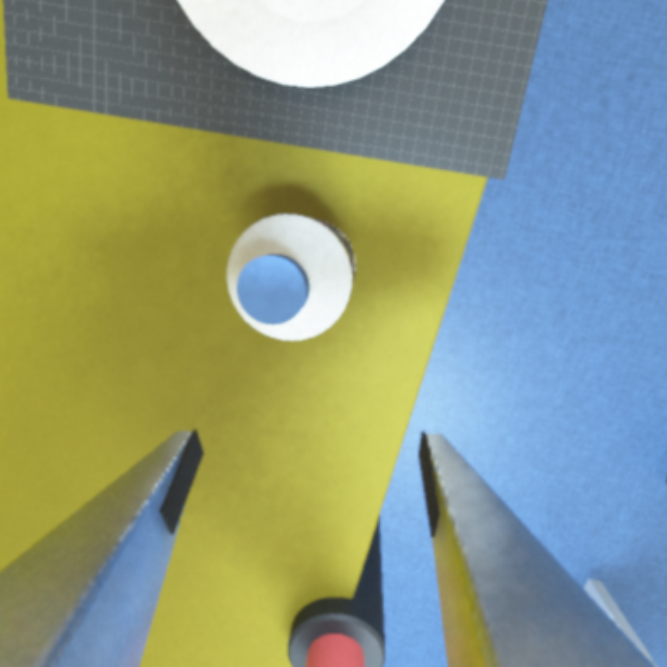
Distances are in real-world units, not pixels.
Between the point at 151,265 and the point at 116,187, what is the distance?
59 mm

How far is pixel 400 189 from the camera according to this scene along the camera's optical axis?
29.1 cm

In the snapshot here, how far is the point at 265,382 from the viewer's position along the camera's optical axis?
0.335 meters

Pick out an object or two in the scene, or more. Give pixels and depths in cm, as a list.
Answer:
- bottle (284, 282): 17.7 cm

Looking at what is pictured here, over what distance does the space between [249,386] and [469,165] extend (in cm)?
23.2

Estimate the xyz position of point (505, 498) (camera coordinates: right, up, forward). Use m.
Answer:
(0.485, -0.466, 1.147)

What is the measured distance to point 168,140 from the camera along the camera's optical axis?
296 millimetres

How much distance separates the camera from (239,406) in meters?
0.342

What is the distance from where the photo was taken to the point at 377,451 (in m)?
0.343

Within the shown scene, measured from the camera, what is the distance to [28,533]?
39.0 centimetres

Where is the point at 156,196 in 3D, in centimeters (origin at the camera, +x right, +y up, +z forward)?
(-12.8, 9.9, 30.6)

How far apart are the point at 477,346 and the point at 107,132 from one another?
93.3 cm

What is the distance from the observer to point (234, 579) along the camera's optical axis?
386mm

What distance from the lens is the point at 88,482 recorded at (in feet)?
1.219
